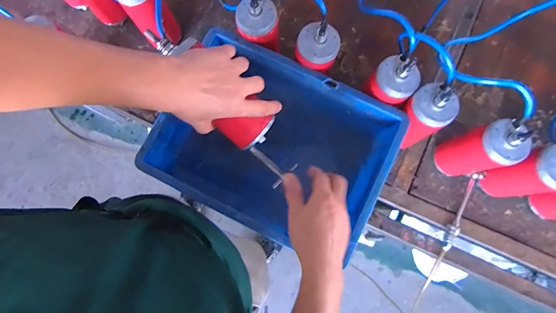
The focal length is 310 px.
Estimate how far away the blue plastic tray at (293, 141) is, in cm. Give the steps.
Opposite edges: (159, 115), (370, 217)
Actual span ~ 46.3 cm
Span in pixels = sqrt((370 - 159)**2 + (217 - 115)**2) = 234 px
Distance from the camera = focal length * actual span / span in pixels = 310 * 46.3 / 234 = 61.3 cm
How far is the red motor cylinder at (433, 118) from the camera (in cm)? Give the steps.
Opposite edges: (400, 145), (459, 109)
Actual span ~ 13.1 cm
Span in pixels = sqrt((459 - 400)**2 + (145 - 109)**2) = 69 px
Distance from the camera = focal length * actual span / span in pixels = 310 * 13.1 / 69 = 58.9 cm
